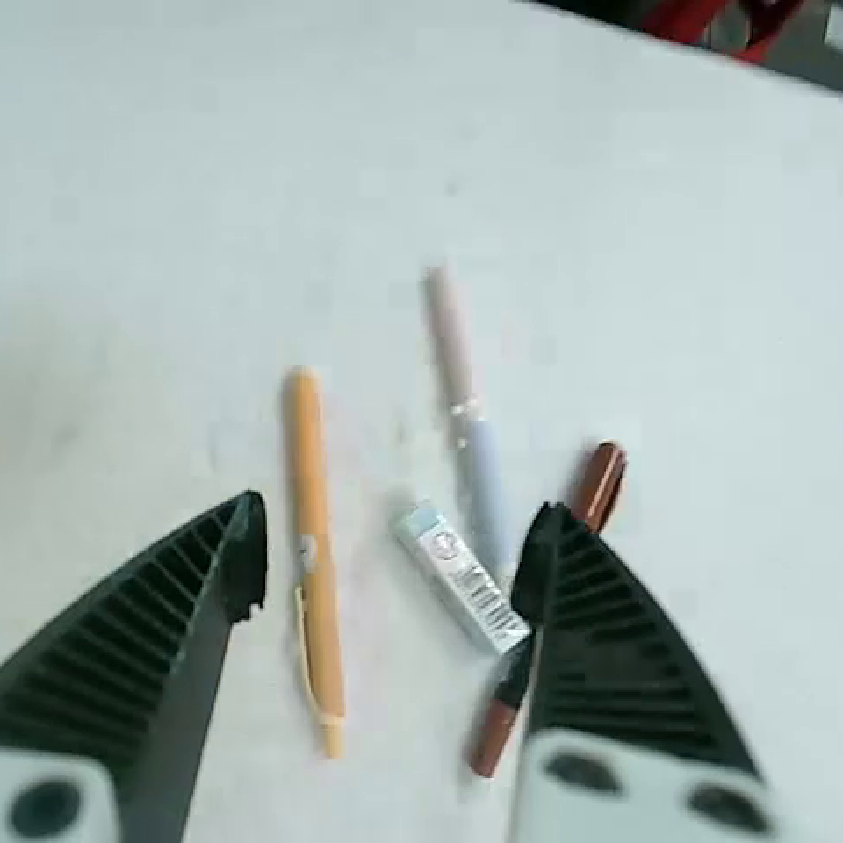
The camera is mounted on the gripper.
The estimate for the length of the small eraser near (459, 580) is 6.7 centimetres.
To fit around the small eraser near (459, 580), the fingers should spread 2.0 centimetres.
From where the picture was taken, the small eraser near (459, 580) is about 29.8 centimetres away.
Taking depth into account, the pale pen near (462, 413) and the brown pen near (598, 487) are 6.3 centimetres apart.
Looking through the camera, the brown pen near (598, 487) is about 32.9 centimetres away.
